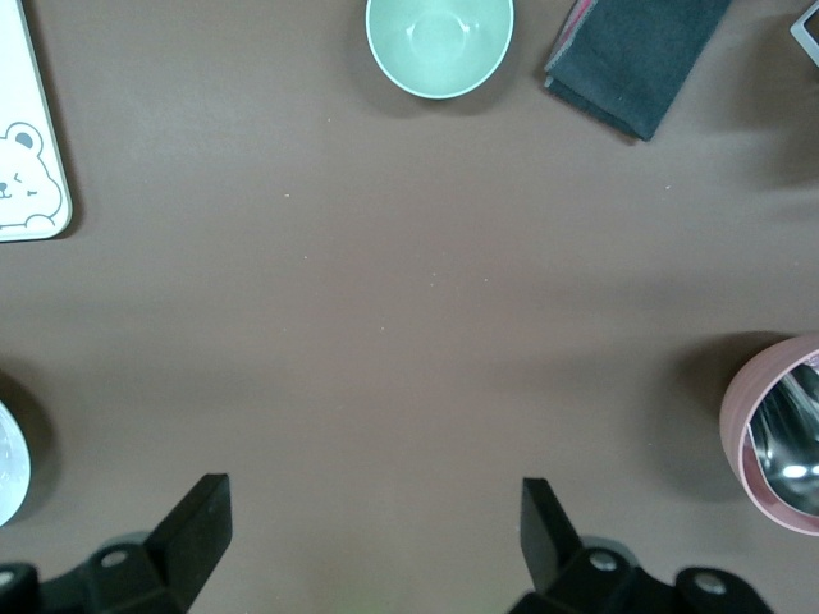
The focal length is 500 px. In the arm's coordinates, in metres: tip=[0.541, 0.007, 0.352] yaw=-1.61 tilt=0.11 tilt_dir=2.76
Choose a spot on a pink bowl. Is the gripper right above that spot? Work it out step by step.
Pink bowl: at (755, 380)
Going straight down, the gripper lands at: (411, 292)
Gap right in the image ≈ 0.314 m
Gap up in the image ≈ -0.070 m
Image right, in the arm's axes = (cos(yaw), sin(yaw)) = (cos(-1.61), sin(-1.61)) = (-0.039, -0.999)
Image up, in the arm's axes = (-sin(yaw), cos(yaw)) = (0.999, -0.039)
Move = gap right × image right + gap up × image up = 0.314 × (-0.039, -0.999) + (-0.070) × (0.999, -0.039) = (-0.082, -0.311) m
Goal = tip + move = (0.541, 0.007) + (-0.082, -0.311) = (0.459, -0.304) m
Distance to move = √((-0.082)² + (-0.311)²) = 0.322 m
Lined up (within 0.02 m)? 0.322 ≥ 0.02, so no
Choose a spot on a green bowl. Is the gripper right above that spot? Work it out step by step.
Green bowl: at (439, 47)
Going straight down, the gripper lands at: (411, 292)
Gap right in the image ≈ 0.028 m
Gap up in the image ≈ 0.226 m
Image right, in the arm's axes = (cos(yaw), sin(yaw)) = (cos(-1.61), sin(-1.61)) = (-0.039, -0.999)
Image up, in the arm's axes = (-sin(yaw), cos(yaw)) = (0.999, -0.039)
Move = gap right × image right + gap up × image up = 0.028 × (-0.039, -0.999) + 0.226 × (0.999, -0.039) = (0.225, -0.037) m
Goal = tip + move = (0.541, 0.007) + (0.225, -0.037) = (0.766, -0.030) m
Distance to move = √(0.225² + (-0.037)²) = 0.228 m
Lined up (within 0.02 m)? 0.228 ≥ 0.02, so no
